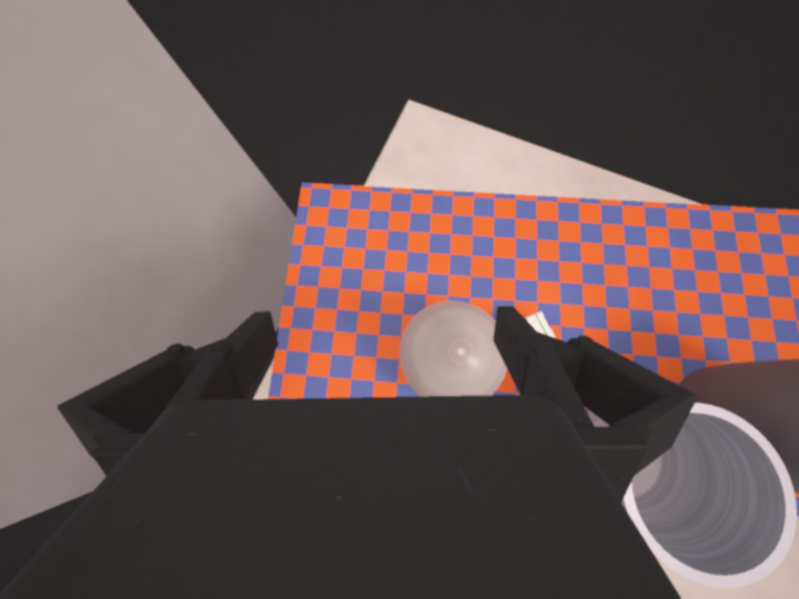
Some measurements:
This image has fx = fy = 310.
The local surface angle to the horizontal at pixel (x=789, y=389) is 90 degrees.
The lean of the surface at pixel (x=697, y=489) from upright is 7 degrees.
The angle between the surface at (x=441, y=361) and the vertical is 69 degrees.
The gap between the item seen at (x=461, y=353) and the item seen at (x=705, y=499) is 5.7 cm.
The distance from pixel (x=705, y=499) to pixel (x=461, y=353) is 16.3 cm.
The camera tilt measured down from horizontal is 78 degrees.
